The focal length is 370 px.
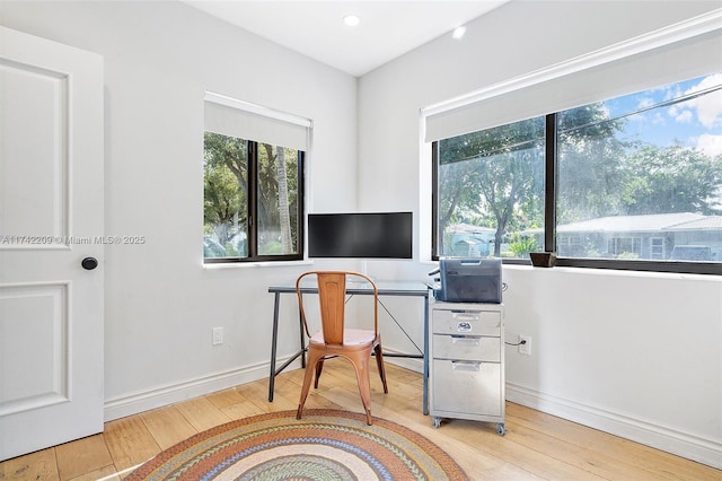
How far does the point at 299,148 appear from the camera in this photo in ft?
10.0

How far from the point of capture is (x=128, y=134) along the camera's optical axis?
2.14 metres

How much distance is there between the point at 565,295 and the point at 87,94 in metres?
2.79

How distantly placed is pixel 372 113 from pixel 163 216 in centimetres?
193

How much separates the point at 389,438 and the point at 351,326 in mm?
1516

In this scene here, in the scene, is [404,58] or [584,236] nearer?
[584,236]

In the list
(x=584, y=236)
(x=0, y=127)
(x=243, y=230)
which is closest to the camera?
(x=0, y=127)

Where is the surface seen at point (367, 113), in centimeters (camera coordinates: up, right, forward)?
(114, 6, 336)

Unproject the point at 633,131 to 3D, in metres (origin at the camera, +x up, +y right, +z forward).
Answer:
(0.60, 1.50, 2.06)

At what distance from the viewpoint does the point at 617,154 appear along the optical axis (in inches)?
83.1

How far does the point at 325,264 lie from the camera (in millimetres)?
3205

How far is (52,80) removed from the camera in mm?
1835

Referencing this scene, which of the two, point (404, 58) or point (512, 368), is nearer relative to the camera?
point (512, 368)

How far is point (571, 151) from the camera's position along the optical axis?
2283 mm

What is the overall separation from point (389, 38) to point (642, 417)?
2825 mm

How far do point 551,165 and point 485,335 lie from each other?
1.17 m

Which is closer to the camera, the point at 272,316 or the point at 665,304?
the point at 665,304

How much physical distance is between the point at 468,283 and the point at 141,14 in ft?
8.02

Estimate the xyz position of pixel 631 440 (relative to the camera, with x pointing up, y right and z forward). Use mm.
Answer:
(-1010, 1363, 1883)

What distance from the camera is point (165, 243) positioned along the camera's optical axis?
2289 mm

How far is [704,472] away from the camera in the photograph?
1.63 meters

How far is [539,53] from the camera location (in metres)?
2.23

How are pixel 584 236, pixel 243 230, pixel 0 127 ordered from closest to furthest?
pixel 0 127 < pixel 584 236 < pixel 243 230
